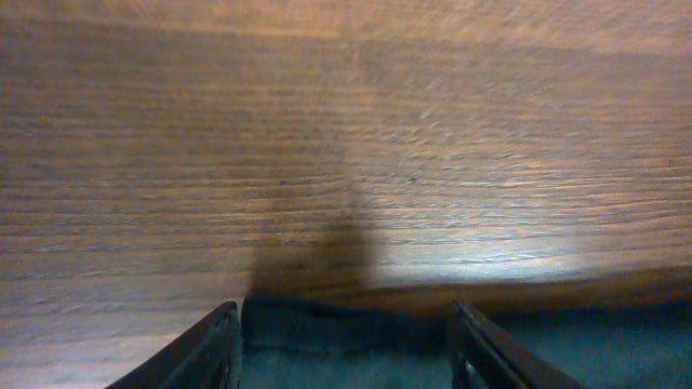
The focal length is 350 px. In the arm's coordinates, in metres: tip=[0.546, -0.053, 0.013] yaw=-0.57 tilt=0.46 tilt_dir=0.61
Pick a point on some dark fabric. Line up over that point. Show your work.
Dark fabric: at (316, 345)
Going straight down, the gripper lands at: (335, 300)
Error right in the picture ≈ -0.005 m
Error up in the picture ≈ -0.014 m
Picture right, in the arm's axes = (cos(yaw), sin(yaw)) = (cos(-0.57), sin(-0.57)) = (0.842, -0.540)
Picture up, in the arm's axes = (-sin(yaw), cos(yaw)) = (0.540, 0.842)
Move = error right · picture right + error up · picture up = -0.005 · (0.842, -0.540) + (-0.014) · (0.540, 0.842) = (-0.012, -0.009) m
Target = tip + move = (0.546, -0.053) + (-0.012, -0.009) = (0.534, -0.062) m
Distance to move = √((-0.012)² + (-0.009)²) = 0.015 m
Lined up to begin with (within 0.02 m)? 0.015 < 0.02, so yes
